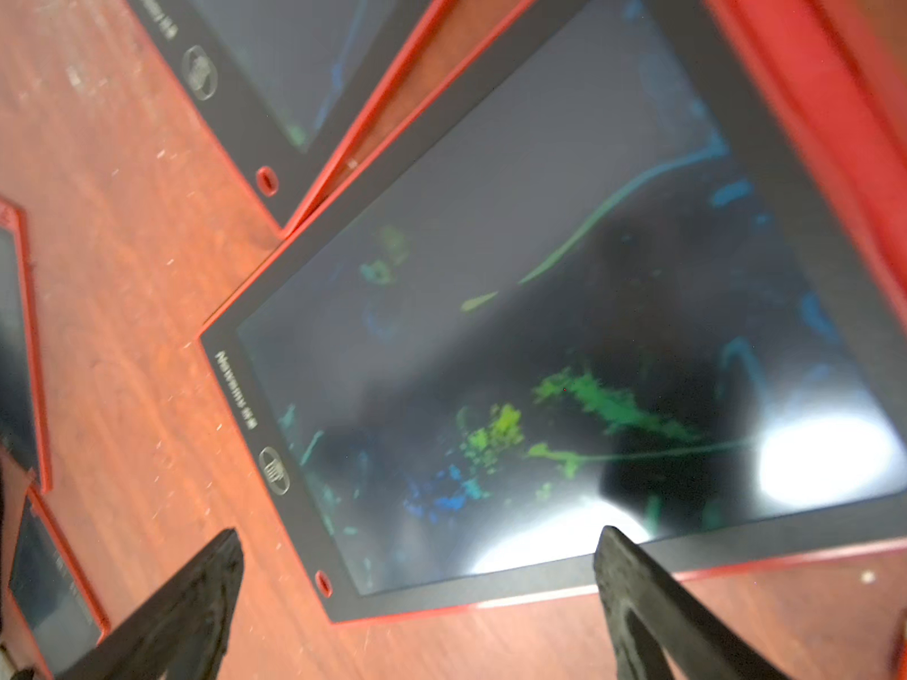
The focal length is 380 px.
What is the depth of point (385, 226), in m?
0.126
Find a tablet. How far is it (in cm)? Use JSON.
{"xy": [577, 329], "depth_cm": 10.4}
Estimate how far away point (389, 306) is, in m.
0.132
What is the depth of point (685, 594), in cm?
7.1
